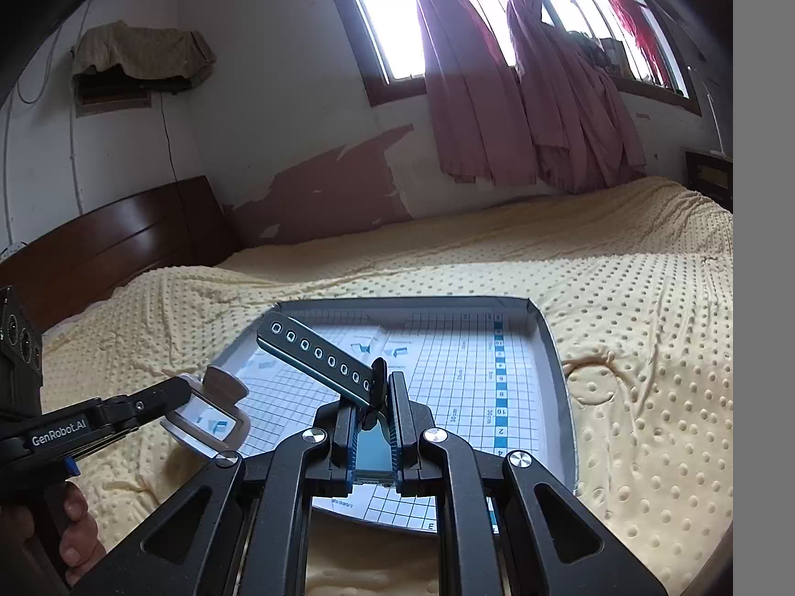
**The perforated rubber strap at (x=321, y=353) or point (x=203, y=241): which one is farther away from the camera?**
point (x=203, y=241)

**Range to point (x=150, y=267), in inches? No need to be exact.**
about 32 inches

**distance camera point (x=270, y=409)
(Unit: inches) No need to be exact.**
about 10 inches

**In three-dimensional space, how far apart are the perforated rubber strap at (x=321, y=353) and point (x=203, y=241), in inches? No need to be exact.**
about 49 inches

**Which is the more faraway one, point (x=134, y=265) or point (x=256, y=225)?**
point (x=256, y=225)

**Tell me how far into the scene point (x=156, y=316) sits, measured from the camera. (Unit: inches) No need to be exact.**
about 18 inches

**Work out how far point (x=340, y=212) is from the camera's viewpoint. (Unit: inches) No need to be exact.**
about 44 inches

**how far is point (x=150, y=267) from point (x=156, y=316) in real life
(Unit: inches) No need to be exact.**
about 21 inches

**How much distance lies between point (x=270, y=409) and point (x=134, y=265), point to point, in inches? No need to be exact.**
about 36 inches

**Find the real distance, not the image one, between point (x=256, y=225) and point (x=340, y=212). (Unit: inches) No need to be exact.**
about 17 inches

